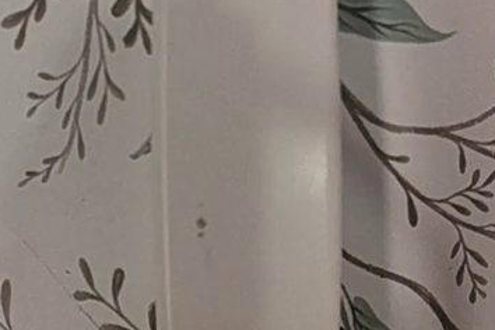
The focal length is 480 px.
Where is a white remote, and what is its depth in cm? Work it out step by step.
Pixel: (248, 104)
Opposite edges: (157, 125), (339, 125)
Apparent span = 339 - 157 = 182 px
True span ≈ 2.7 cm
Distance = focal length × true span / apparent span = 480 × 2.7 / 182 = 7.1 cm
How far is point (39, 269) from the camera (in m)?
0.098
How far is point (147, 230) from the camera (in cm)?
9.8
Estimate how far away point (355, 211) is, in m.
0.099
